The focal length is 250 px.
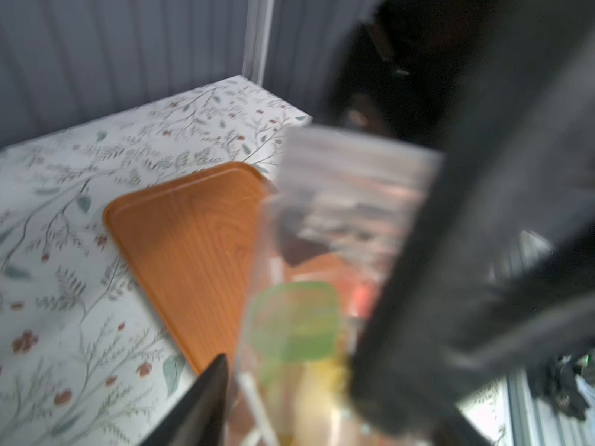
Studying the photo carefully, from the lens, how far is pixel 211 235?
342mm

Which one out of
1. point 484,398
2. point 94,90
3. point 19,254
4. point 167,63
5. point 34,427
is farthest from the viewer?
point 167,63

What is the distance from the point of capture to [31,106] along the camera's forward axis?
0.358 meters

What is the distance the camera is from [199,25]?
50.9 cm

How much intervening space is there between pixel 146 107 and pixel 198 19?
0.196 m

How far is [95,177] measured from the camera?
0.356 metres

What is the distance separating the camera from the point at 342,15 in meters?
0.541

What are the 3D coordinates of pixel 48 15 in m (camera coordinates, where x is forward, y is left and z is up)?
(0.327, 0.308, 0.241)

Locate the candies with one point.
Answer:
(363, 297)

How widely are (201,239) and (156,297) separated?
0.275ft

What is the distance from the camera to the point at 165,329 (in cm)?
26.3

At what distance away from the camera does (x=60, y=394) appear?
21.7 centimetres

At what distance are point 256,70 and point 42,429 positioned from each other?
0.743 meters

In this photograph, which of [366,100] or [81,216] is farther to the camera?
[81,216]

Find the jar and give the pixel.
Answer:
(340, 216)

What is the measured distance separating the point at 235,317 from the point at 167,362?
0.236 feet

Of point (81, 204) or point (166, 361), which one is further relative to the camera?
point (81, 204)

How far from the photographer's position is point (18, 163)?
0.339 meters

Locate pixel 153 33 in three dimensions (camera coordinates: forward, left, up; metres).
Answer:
(0.443, 0.246, 0.305)
